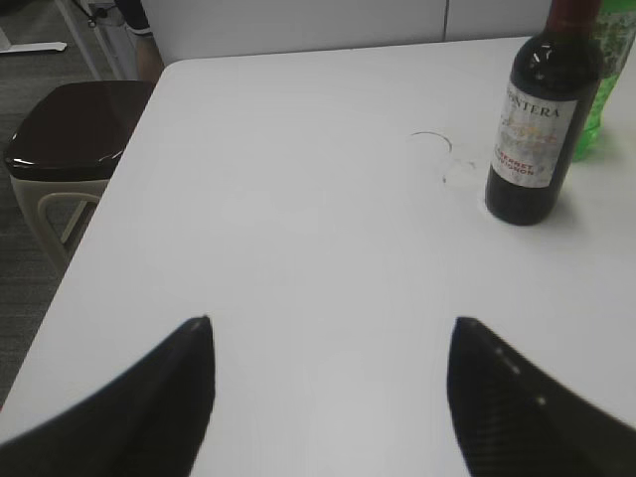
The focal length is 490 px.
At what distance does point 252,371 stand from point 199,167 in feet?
0.81

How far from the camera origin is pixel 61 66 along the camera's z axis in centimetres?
220.6

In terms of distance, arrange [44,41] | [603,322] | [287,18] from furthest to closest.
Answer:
1. [44,41]
2. [287,18]
3. [603,322]

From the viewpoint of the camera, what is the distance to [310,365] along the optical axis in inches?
14.10

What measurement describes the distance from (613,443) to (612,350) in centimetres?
33.1

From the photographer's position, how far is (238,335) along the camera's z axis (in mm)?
379

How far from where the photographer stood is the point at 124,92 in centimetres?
107.3

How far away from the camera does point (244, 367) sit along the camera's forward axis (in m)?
0.36

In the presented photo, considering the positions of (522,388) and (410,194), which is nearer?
(522,388)

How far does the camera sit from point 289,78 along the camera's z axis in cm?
62.8

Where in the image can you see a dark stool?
(70, 130)

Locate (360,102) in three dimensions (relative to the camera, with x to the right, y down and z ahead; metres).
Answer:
(0.046, -0.145, 0.579)

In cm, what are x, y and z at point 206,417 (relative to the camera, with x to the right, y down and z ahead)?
(-2.6, 4.4, 11.3)

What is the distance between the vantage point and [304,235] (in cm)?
44.4

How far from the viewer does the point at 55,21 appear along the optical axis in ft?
8.28

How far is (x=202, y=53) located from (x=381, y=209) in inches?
15.00

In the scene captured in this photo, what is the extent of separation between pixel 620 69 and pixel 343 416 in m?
0.37

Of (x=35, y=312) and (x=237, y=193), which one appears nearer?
(x=237, y=193)
